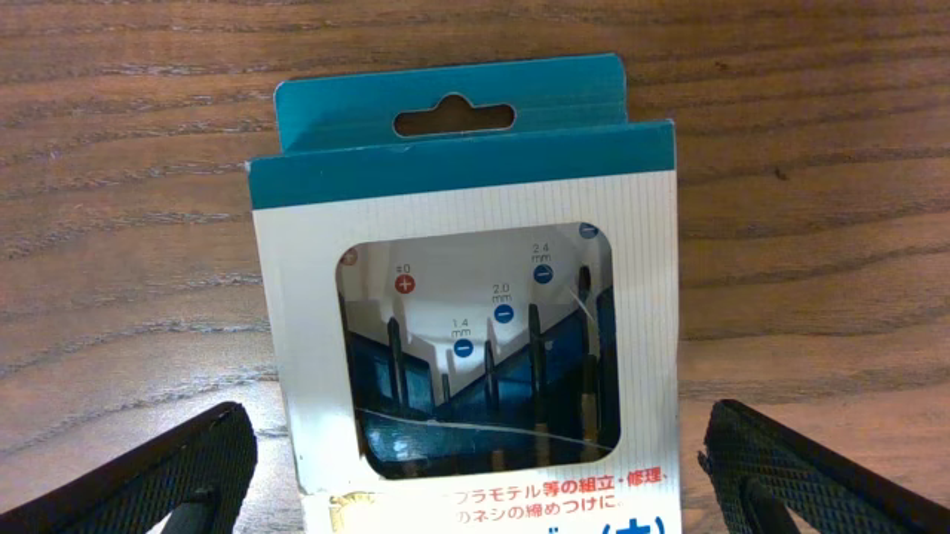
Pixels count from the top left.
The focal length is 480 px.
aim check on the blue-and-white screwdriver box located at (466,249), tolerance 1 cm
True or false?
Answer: false
